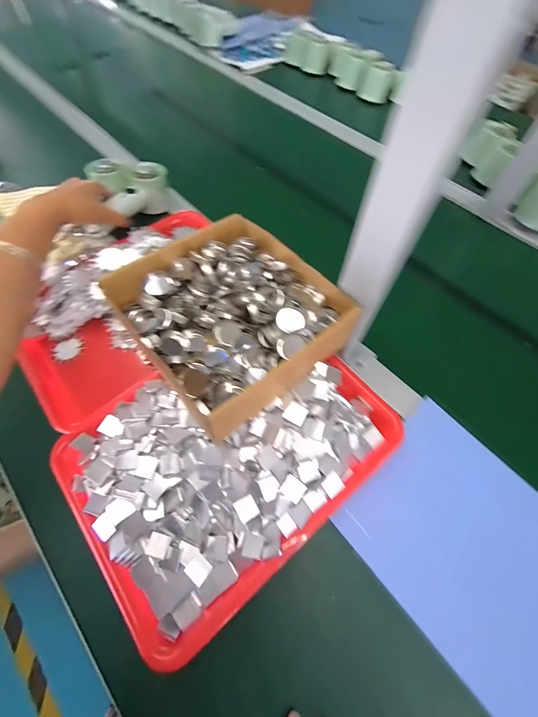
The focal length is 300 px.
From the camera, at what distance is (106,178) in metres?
0.501

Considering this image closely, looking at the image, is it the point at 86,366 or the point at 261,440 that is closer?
the point at 261,440

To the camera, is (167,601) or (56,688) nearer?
(167,601)

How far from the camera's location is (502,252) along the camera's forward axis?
0.624m

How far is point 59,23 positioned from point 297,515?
5.959 ft

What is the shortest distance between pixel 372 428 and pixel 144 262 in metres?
0.322

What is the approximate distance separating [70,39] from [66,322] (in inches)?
60.05

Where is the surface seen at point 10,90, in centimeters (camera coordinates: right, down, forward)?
(-72.4, -74.8, 84.3)

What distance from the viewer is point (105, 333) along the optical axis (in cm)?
41.7

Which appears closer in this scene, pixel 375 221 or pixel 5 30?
pixel 375 221

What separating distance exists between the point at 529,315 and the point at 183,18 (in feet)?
4.398

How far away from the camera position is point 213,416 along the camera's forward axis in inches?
9.84

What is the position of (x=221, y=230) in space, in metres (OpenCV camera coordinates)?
(-0.060, -0.160, 0.376)

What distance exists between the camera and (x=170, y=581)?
29.4cm

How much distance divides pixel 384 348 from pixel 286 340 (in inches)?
22.27

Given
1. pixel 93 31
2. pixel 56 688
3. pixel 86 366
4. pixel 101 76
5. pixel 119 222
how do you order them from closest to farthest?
pixel 86 366 → pixel 119 222 → pixel 56 688 → pixel 93 31 → pixel 101 76

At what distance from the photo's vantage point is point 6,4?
92.1cm

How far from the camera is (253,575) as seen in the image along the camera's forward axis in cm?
28.7

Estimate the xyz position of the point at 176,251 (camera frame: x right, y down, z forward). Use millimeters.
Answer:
(-109, -126, 355)

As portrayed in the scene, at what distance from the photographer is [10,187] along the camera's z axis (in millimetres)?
543

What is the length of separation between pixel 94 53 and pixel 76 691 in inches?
89.70

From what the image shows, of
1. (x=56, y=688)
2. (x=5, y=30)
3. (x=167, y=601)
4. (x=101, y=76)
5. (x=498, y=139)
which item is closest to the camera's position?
(x=167, y=601)

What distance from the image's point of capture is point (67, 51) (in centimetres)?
120.3
